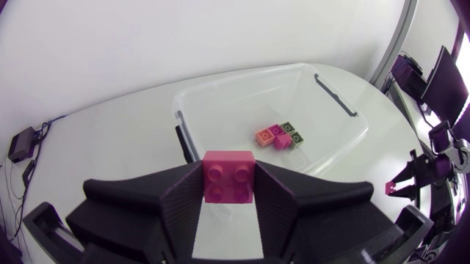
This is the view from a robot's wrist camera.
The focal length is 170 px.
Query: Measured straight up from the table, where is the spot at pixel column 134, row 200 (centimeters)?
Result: 28.9 cm.
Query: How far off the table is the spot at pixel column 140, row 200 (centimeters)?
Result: 28.9 cm.
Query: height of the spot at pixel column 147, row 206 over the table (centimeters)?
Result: 28.7 cm.
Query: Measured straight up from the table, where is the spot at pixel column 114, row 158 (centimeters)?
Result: 0.0 cm.
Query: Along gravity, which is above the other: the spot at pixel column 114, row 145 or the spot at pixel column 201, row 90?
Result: The spot at pixel column 201, row 90.
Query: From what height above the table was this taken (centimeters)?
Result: 33.3 cm.
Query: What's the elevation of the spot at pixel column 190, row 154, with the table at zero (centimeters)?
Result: 16.1 cm.
